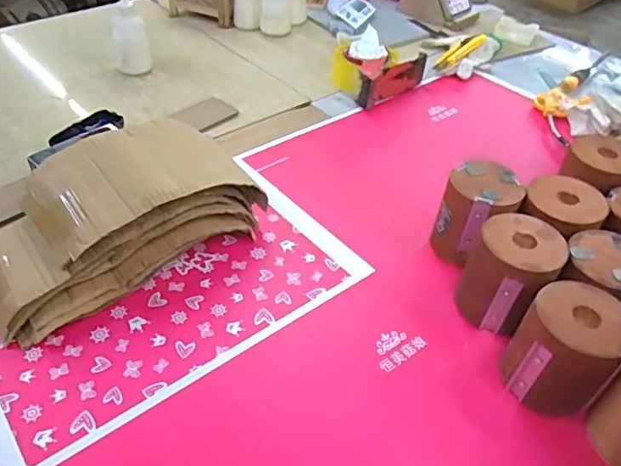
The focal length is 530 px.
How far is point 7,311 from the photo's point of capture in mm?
492

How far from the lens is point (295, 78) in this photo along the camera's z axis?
38.78 inches

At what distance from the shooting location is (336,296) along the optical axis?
22.85 inches

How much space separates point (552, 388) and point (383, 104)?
1.807 feet

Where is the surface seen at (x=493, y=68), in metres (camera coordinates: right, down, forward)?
(0.329, -0.299, 0.988)

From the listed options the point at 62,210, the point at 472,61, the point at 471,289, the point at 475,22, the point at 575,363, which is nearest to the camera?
the point at 575,363

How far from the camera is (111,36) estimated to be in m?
0.906

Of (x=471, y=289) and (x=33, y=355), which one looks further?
(x=471, y=289)

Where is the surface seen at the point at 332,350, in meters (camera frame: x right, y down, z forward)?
(0.020, 0.117, 0.527)

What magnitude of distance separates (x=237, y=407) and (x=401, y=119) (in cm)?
56.2

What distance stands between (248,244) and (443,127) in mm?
416

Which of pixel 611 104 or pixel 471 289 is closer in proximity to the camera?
pixel 471 289

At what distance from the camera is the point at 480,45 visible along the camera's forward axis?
1001 mm

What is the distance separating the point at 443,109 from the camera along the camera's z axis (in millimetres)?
890

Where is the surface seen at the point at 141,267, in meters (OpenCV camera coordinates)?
(-0.178, 0.036, 0.536)

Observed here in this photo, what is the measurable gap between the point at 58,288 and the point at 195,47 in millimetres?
666

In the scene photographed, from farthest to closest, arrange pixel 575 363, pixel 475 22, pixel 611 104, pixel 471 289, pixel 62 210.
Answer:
pixel 475 22 > pixel 611 104 > pixel 471 289 > pixel 62 210 > pixel 575 363

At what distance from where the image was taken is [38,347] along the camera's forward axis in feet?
1.624

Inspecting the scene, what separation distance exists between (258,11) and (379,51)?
283mm

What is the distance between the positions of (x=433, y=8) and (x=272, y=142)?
1.740 feet

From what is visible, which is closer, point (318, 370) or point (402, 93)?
point (318, 370)

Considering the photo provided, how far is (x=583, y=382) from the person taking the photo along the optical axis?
1.523 feet

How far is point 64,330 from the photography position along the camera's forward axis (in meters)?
0.509
